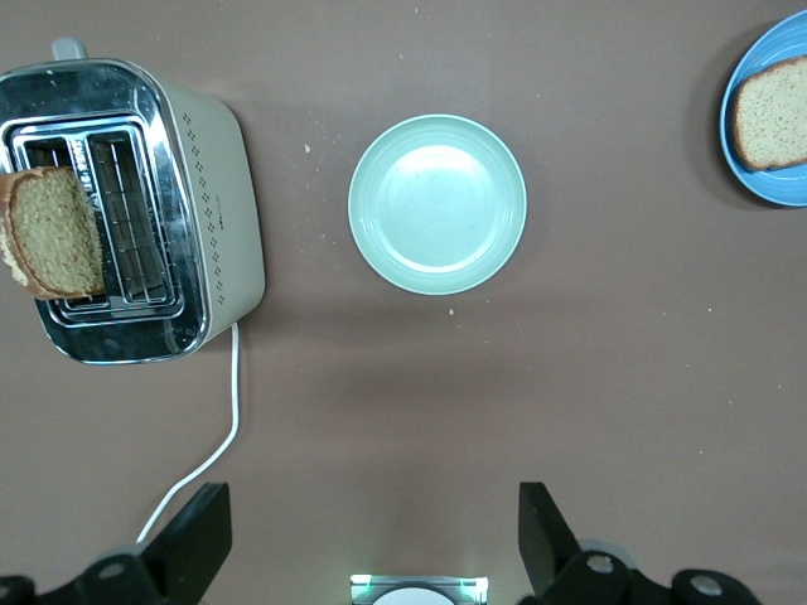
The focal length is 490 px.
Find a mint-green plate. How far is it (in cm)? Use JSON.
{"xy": [436, 204], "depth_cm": 56.4}
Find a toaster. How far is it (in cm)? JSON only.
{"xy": [221, 189], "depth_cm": 46.6}
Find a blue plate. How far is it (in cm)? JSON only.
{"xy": [768, 185], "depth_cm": 53.8}
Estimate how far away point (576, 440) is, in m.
0.637
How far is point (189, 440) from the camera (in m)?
0.653
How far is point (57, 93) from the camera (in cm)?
37.6
